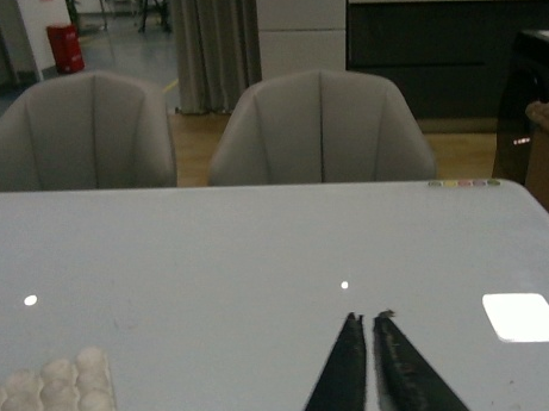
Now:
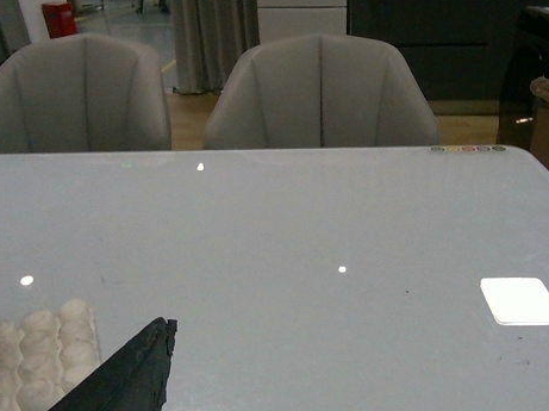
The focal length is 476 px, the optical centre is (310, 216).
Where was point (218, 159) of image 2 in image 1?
[222, 195]
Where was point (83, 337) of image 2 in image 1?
[100, 386]
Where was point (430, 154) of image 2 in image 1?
[427, 189]
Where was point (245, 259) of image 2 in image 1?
[250, 301]
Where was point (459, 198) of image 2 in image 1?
[454, 235]
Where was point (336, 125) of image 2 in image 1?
[336, 157]
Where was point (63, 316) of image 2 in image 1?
[80, 364]
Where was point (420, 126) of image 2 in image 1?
[418, 159]
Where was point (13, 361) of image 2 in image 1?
out of view
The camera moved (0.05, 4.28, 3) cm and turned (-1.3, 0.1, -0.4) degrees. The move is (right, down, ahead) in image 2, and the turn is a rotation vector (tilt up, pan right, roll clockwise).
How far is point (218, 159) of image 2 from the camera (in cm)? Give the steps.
Match in image 1: (222, 195)
Lens distortion: small
Without the rotation = (222, 195) rotated by (1.3, -0.1, 0.4) degrees = (221, 184)
Disparity in y = 184 - 159 = 25 px
Pixels from centre = 184 - 216 = -32 px
Depth = (focal length · move down - pixels from centre · move ahead) / disparity = (476 · 4.28 - (-32) · 3) / 25 = (2037.28 - (-96)) / 25 = 2133.28 / 25 = 85.3 cm
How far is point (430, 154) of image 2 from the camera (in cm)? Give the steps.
Match in image 1: (427, 189)
Lens distortion: small
Without the rotation = (427, 189) rotated by (1.3, -0.1, 0.4) degrees = (427, 179)
Disparity in y = 179 - 154 = 25 px
Pixels from centre = 179 - 216 = -37 px
Depth = (focal length · move down - pixels from centre · move ahead) / disparity = (476 · 4.28 - (-37) · 3) / 25 = (2037.28 - (-111)) / 25 = 2148.28 / 25 = 85.9 cm
